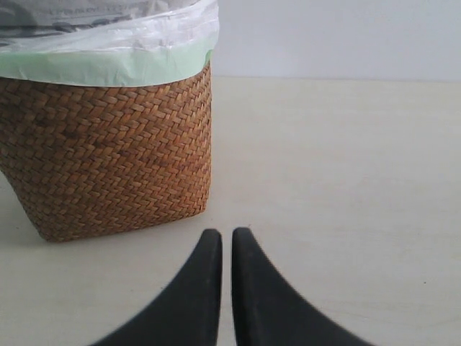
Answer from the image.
side offset the basket at column 108, row 158 = Left: 9.3 cm
tool tip to the basket at column 108, row 158 along axis = 16.2 cm
